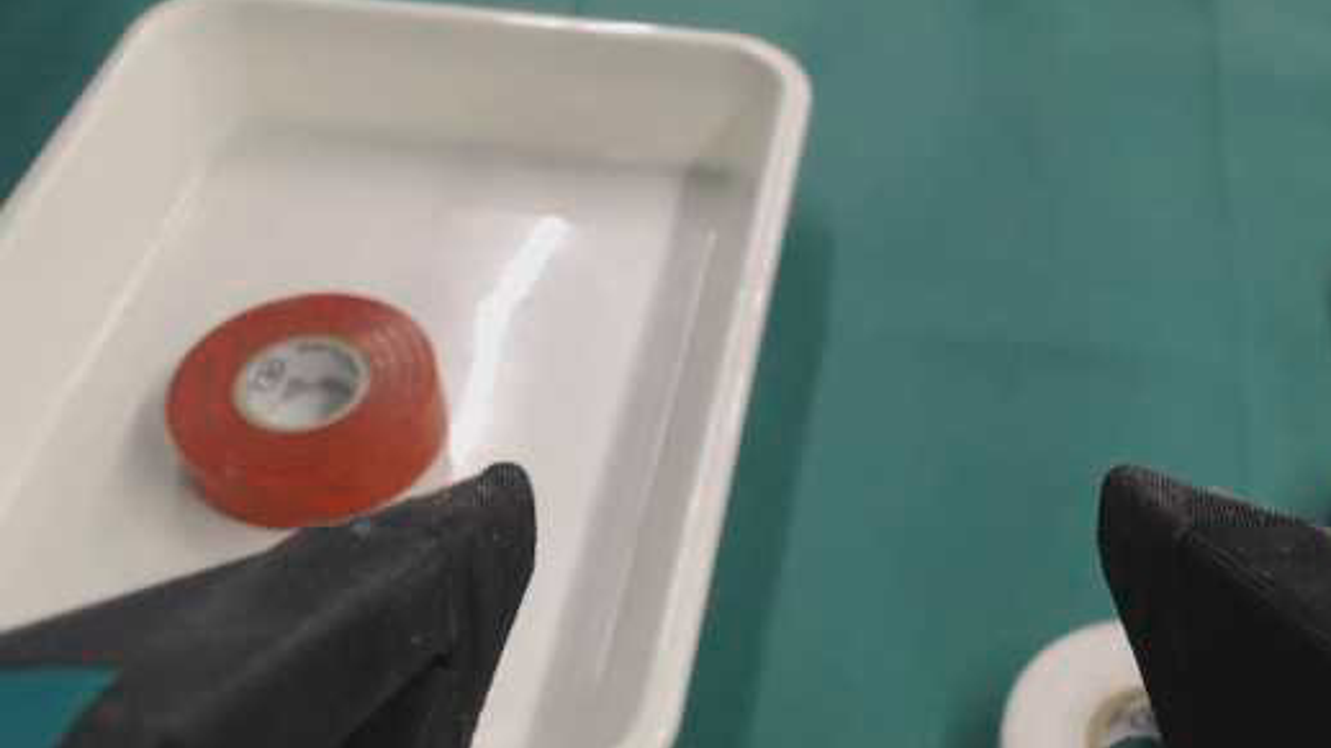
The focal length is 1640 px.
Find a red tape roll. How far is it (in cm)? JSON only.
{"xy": [304, 407], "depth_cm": 45.1}
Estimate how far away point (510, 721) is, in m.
0.411
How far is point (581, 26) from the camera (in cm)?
54.0
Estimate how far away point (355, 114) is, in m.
0.562
